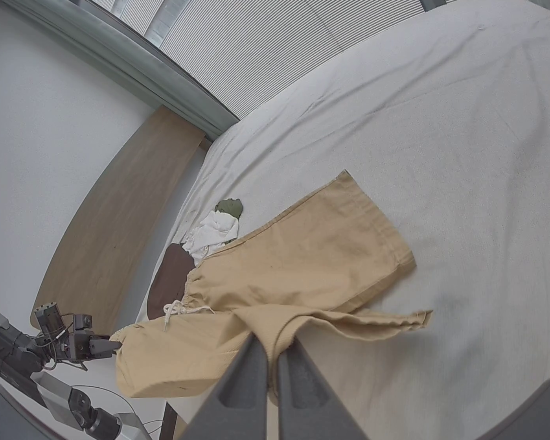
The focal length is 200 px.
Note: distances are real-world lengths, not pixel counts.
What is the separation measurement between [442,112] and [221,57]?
1.226 meters

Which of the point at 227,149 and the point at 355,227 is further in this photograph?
the point at 227,149

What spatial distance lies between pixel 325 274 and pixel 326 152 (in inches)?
11.95

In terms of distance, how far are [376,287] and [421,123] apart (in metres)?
0.323

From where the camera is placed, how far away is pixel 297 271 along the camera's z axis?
0.359m

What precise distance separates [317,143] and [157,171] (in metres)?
0.996

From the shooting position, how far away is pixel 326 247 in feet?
1.149

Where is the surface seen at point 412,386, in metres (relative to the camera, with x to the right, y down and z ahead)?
(0.157, 0.187, 0.162)

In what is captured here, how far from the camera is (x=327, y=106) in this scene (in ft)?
1.931

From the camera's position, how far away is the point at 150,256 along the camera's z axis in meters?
0.976

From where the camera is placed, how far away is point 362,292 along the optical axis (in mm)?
256

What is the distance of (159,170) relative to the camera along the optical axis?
110.2cm

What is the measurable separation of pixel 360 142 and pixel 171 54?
136.6 cm

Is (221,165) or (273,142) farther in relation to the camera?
(221,165)

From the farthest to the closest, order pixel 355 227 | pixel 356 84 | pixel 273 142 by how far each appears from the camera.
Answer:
pixel 273 142 → pixel 356 84 → pixel 355 227

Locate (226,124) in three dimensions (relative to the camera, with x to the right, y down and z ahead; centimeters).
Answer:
(-33.6, -66.0, 131.9)

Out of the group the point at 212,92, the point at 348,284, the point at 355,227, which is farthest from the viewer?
the point at 212,92

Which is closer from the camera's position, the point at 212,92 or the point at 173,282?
the point at 173,282

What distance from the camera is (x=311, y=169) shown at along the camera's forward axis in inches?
19.00

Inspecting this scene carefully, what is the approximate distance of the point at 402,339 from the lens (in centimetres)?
19.9

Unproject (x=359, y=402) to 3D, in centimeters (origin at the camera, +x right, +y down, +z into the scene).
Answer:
(10.6, 22.5, 18.8)

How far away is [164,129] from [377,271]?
56.36 inches

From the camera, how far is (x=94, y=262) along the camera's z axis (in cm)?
74.8
